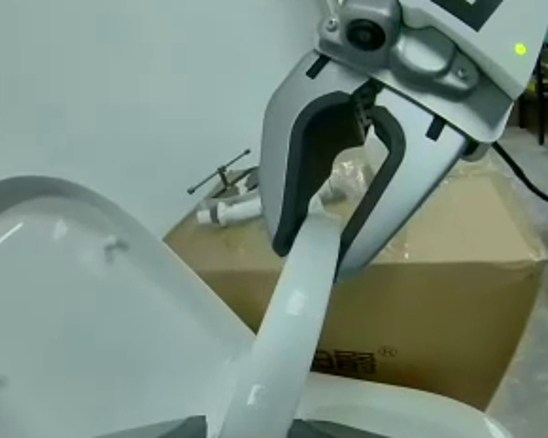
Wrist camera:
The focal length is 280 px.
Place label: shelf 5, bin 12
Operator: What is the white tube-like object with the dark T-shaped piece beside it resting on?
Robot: It is resting on top of a brown cardboard box.
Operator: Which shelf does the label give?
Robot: The label gives shelf 5.
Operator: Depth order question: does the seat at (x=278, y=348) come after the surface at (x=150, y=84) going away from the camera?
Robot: no
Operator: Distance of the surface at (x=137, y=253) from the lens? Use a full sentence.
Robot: Looking through the camera, the surface at (x=137, y=253) is about 41.9 cm away.
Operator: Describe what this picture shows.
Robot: A grey and white robotic gripper with black-lined jaws is at the edge of a glossy white curved piece, with more smooth white surfaces around it and a box in front of a pale wall behind.
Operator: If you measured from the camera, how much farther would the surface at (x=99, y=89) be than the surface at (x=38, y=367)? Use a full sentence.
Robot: The camera's distance to the surface at (x=99, y=89) is greater than its distance to the surface at (x=38, y=367) by 38.8 cm.
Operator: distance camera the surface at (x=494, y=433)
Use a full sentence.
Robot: Along the camera's viewing axis, the surface at (x=494, y=433) is 30.9 cm out.
